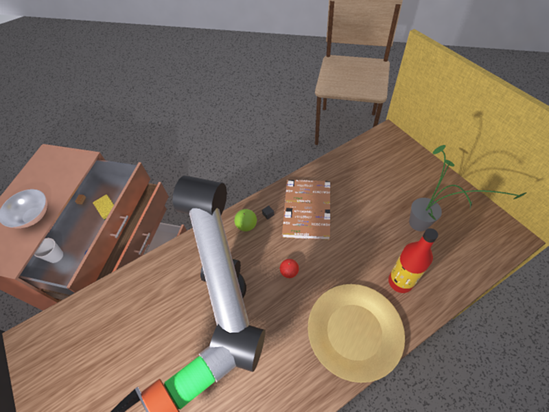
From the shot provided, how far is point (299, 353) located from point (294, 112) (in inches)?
83.06

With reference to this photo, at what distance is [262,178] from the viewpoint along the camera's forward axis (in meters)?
2.40

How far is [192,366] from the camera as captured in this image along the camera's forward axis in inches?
24.61

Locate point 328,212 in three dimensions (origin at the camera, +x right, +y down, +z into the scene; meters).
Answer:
(0.187, 0.023, 1.200)

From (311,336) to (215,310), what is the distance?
1.331 ft

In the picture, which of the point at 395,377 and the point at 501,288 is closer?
the point at 395,377

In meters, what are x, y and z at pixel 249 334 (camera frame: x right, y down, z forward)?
(-0.047, 0.243, 0.653)

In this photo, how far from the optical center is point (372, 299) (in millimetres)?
1029

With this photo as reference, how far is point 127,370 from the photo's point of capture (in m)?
0.98

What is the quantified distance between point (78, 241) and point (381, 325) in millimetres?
1312

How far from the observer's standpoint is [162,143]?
2640mm

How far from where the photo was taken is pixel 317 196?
1241 millimetres

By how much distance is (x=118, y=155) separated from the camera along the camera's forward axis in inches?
102.42

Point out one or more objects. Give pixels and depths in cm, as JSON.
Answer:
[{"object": "book", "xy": [307, 209], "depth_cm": 121.2}, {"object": "bottle", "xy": [412, 263], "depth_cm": 89.4}, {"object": "cube", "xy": [267, 212], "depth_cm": 120.4}, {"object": "plate", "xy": [356, 333], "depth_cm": 98.9}]

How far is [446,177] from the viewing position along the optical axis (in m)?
1.28

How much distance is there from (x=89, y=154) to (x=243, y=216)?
3.148ft

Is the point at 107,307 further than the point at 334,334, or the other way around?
the point at 107,307

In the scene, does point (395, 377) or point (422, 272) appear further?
point (395, 377)
